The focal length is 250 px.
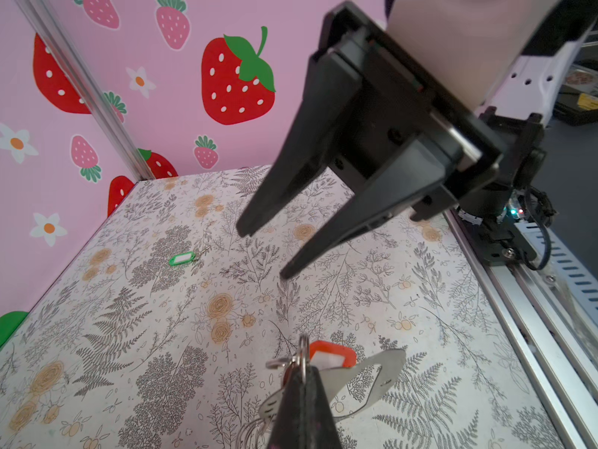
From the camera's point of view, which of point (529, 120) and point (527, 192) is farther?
point (527, 192)

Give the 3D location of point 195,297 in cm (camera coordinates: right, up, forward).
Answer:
(-16.2, -10.8, 39.5)

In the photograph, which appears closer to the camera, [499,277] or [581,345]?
[581,345]

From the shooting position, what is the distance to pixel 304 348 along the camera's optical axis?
0.330ft

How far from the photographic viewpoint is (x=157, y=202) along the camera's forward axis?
2.001 feet

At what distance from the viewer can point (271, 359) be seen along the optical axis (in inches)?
12.12

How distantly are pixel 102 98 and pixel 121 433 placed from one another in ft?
2.204

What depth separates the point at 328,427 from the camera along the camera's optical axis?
2.49 inches

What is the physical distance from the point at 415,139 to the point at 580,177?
0.560 metres

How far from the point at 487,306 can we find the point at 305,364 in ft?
1.070

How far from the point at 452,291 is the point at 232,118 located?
594 mm

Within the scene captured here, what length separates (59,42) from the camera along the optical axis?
0.550m

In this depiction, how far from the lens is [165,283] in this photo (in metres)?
0.427

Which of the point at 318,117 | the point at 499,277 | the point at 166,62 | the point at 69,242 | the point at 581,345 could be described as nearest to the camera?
the point at 318,117

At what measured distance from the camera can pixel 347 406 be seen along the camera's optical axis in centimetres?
25.9

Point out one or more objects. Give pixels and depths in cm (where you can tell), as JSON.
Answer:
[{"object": "green key tag", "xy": [182, 259], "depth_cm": 45.9}, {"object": "red-orange key tag", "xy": [332, 356]}, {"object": "keyring", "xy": [378, 369]}]

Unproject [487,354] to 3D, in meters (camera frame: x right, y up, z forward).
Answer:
(0.213, -0.138, 0.271)

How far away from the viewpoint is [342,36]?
125 millimetres
